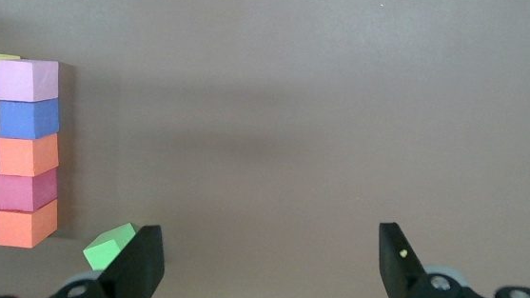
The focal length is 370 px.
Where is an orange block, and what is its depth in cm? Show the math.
Position in the image: (22, 157)
Edge pixels: (26, 140), (29, 175)
Apparent size = √((29 - 26)² + (175 - 140)²) = 35 px
Actual size ≈ 5.7 cm
Distance = focal length · actual size / apparent size = 370 · 5.7 / 35 = 60.3 cm
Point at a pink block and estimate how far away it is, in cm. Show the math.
Position in the image: (26, 193)
Edge pixels: (25, 176), (29, 211)
Apparent size = √((29 - 25)² + (211 - 176)²) = 35 px
Actual size ≈ 5.9 cm
Distance = focal length · actual size / apparent size = 370 · 5.9 / 35 = 62.4 cm
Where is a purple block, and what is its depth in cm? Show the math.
Position in the image: (29, 81)
Edge pixels: (27, 60), (27, 101)
Apparent size = 101 - 60 = 41 px
Actual size ≈ 6.4 cm
Distance = focal length · actual size / apparent size = 370 · 6.4 / 41 = 57.8 cm
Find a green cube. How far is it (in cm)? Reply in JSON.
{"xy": [105, 249], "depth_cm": 59.9}
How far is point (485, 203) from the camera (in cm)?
62.5
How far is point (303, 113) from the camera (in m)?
0.619
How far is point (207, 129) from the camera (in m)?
0.629
